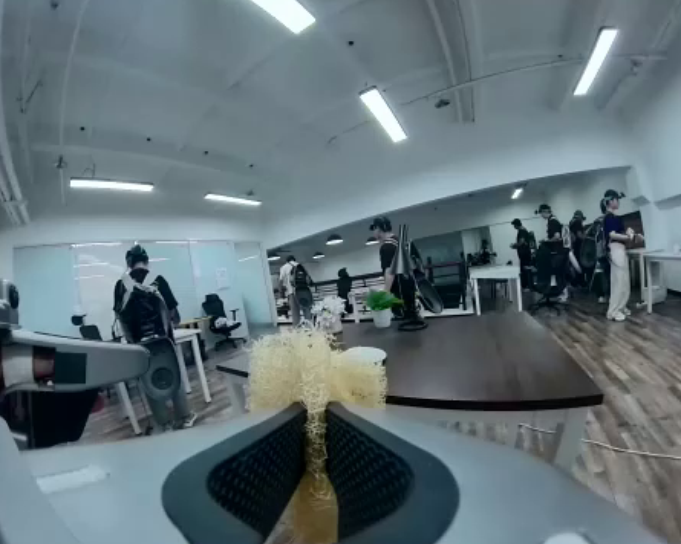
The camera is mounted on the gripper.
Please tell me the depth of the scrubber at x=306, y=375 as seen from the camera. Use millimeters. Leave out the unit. 103
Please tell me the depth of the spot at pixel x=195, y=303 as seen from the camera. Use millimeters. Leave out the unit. 4070
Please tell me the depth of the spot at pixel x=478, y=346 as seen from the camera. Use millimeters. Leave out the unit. 668
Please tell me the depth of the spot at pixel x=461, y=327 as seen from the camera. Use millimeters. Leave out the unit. 896
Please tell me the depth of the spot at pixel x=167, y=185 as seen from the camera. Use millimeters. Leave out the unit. 3842
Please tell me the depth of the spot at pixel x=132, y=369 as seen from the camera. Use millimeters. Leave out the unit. 119
